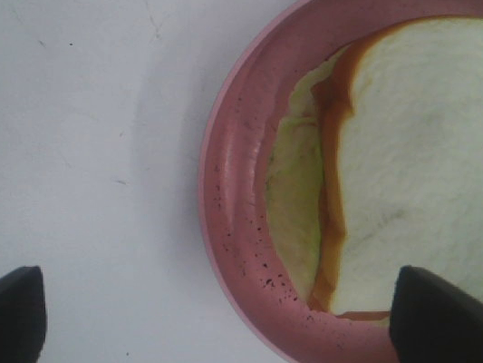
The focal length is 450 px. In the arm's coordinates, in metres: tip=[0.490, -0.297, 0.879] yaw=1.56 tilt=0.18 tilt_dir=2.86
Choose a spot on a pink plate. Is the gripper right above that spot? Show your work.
Pink plate: pixel (350, 353)
Going straight down, the gripper lands at: (203, 202)
Error right in the picture ≈ 0.081 m
Error up in the picture ≈ -0.084 m
Picture right, in the arm's axes = (cos(yaw), sin(yaw)) = (cos(1.56), sin(1.56)) = (0.011, 1.000)
Picture up, in the arm's axes = (-sin(yaw), cos(yaw)) = (-1.000, 0.011)
Move = error right * picture right + error up * picture up = 0.081 * (0.011, 1.000) + (-0.084) * (-1.000, 0.011) = (0.085, 0.080) m
New position = tip + move = (0.490, -0.297) + (0.085, 0.080) = (0.575, -0.217) m
Distance to move = sqrt(0.085^2 + 0.080^2) = 0.117 m
Lined up (within 0.02 m)? 0.117 >= 0.02, so no
